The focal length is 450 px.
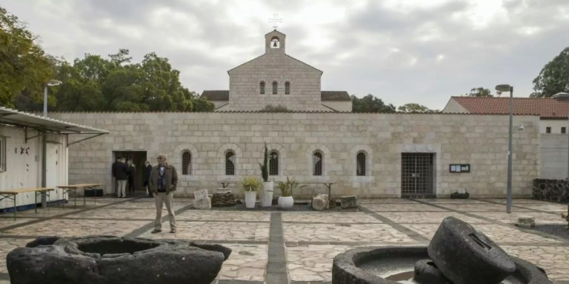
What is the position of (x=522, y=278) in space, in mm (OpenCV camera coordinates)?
(2474, 1423, 4688)

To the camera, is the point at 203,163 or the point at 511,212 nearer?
the point at 511,212

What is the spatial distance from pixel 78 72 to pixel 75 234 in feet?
108

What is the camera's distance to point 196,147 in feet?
65.9

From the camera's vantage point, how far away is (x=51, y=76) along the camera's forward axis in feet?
44.2

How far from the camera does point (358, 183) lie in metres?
20.1

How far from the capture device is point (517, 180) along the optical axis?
20.7 m

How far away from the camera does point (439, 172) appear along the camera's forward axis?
20.3m

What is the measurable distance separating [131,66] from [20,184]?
28524 mm

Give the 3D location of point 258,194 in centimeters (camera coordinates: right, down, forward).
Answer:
(-104, 211, 1823)

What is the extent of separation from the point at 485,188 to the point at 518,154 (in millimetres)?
2233

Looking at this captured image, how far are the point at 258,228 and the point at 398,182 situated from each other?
35.5 feet

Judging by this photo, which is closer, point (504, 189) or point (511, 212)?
point (511, 212)

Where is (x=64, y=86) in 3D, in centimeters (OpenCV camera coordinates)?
(-1740, -443, 3572)

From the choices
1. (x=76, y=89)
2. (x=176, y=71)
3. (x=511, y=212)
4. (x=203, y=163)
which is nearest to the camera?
(x=511, y=212)

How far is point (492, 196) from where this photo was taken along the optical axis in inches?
809

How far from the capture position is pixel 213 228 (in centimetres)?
1095

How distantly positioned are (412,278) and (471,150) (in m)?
16.8

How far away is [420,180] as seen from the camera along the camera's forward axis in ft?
68.6

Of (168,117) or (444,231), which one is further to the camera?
(168,117)

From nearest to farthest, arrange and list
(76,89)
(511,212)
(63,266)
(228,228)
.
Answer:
(63,266) < (228,228) < (511,212) < (76,89)

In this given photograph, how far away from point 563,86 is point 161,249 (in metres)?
64.9

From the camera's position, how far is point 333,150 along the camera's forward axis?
20.2 metres
